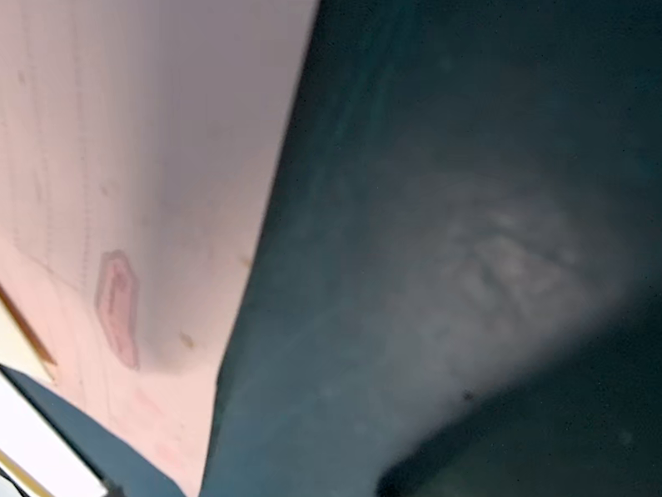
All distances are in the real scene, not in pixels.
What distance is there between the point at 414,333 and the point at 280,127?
28 mm

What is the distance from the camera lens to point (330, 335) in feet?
0.250

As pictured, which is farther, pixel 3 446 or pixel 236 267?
pixel 3 446

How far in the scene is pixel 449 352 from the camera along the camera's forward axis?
0.069 metres

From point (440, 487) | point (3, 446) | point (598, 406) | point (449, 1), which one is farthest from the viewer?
point (3, 446)

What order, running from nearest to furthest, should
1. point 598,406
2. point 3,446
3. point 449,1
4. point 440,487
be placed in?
point 449,1
point 598,406
point 440,487
point 3,446

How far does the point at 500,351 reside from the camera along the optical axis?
0.066 m

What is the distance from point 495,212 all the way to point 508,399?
0.083ft

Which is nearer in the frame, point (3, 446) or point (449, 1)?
point (449, 1)

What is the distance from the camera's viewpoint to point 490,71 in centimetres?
4.6

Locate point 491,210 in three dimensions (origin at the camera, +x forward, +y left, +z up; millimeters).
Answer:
(55, -14, 3)

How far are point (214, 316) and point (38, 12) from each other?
4.7cm

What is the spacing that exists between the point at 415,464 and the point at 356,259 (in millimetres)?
37

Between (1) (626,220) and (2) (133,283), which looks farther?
(2) (133,283)

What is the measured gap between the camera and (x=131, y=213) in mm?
77

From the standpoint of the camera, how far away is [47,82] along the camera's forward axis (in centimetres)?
6.6

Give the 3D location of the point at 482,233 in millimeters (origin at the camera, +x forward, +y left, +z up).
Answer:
(57, -14, 2)

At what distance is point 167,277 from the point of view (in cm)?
8.4

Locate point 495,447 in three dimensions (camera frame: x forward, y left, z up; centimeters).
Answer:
(7.7, -2.0, -2.3)

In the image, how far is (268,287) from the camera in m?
0.075

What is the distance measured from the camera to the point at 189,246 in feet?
0.252

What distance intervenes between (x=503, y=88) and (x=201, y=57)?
29 millimetres

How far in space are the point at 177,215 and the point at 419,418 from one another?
0.041 meters
